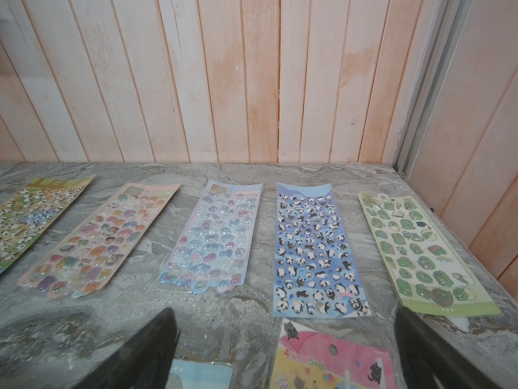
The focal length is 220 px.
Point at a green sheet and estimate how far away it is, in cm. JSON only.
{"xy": [425, 253], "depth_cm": 27.9}
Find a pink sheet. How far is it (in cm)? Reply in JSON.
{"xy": [333, 362], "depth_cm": 18.5}
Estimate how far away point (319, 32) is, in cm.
39.2
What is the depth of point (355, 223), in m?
0.327
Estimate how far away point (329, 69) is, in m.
0.418
